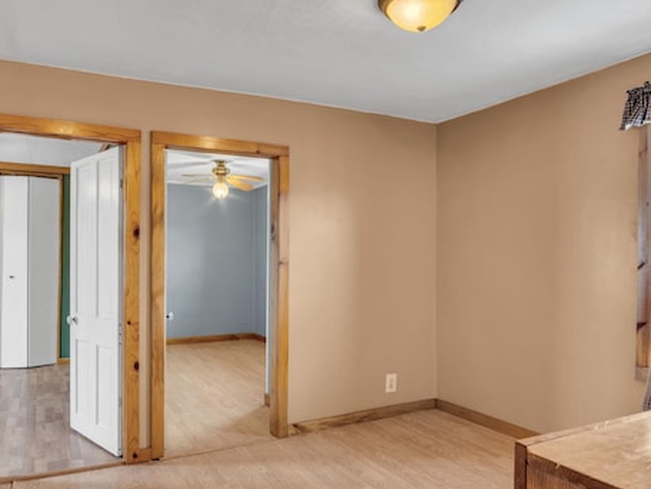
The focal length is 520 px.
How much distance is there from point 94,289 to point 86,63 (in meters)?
1.45

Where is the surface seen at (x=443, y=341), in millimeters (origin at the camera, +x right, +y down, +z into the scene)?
(980, 811, 4392)

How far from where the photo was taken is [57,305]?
5.96 metres

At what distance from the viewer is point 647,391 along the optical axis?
2.96 meters

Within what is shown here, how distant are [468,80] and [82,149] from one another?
3663mm

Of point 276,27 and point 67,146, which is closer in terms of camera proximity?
point 276,27

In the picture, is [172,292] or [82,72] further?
[172,292]

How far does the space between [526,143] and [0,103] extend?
3.37 meters

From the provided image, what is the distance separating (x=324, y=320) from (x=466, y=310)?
45.6 inches

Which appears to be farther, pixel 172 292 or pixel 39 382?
pixel 172 292

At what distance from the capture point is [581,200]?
134 inches

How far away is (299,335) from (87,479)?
1650 millimetres

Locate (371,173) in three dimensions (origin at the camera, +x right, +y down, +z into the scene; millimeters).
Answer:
(362, -557, 4163)

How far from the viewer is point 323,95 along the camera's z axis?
3.70 meters

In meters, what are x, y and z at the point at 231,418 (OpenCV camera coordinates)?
(-0.77, 1.42, 4.15)

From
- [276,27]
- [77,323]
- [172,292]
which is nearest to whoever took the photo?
[276,27]

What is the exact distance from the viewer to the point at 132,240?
10.4 feet

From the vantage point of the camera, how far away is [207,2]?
233cm

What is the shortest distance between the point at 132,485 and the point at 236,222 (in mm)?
5645

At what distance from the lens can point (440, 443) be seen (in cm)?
359

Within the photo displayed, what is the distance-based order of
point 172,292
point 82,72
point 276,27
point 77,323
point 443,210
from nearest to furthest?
1. point 276,27
2. point 82,72
3. point 77,323
4. point 443,210
5. point 172,292

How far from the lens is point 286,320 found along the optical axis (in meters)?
3.73

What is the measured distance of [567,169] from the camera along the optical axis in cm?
348
